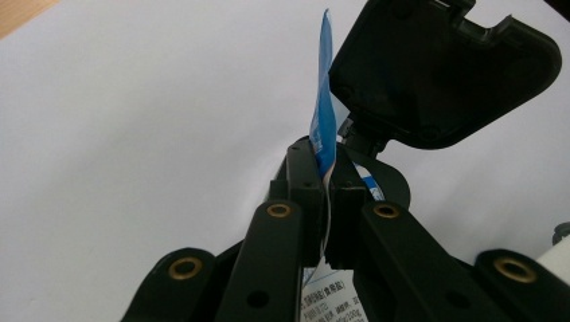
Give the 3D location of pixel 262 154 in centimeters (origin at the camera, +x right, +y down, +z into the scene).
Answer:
(-1.8, -0.5, 23.6)

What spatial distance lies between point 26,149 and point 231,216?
0.156m

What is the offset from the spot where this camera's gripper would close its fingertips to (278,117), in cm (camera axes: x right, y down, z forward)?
(-1.5, -3.9, 13.3)

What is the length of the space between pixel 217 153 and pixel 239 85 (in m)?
0.061

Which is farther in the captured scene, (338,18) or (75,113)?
(338,18)

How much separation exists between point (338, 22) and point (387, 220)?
24.7cm

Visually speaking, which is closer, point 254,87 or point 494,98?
point 494,98

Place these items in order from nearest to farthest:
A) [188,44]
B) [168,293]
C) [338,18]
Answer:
[168,293] → [188,44] → [338,18]

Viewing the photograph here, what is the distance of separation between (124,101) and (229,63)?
8.8 centimetres

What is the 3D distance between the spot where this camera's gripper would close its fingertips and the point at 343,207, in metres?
0.030

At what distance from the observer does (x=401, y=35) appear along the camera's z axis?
10.8cm

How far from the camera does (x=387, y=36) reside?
11.0cm

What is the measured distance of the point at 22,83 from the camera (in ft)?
0.715

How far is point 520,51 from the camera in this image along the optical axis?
98 mm

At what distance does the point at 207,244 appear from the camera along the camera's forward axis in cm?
21.7

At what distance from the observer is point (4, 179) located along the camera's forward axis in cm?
20.4

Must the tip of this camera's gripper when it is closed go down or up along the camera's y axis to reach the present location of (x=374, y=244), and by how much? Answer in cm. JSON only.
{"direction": "down", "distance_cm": 1.7}

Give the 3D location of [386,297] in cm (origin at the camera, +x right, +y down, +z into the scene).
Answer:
(2.3, 3.1, 6.6)

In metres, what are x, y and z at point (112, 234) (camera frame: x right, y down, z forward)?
(-0.124, 0.052, 0.208)

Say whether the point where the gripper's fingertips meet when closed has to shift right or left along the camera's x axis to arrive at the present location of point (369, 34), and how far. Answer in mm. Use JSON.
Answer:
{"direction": "right", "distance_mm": 22}

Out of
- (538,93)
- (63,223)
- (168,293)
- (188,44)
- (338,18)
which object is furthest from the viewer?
(338,18)

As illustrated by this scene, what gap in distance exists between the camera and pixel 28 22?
22.8 centimetres

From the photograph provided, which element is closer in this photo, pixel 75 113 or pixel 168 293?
pixel 168 293

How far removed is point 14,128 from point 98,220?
9.2cm

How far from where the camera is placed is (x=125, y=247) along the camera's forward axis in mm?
208

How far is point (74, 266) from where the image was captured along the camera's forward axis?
0.658 ft

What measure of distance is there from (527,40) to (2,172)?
304mm
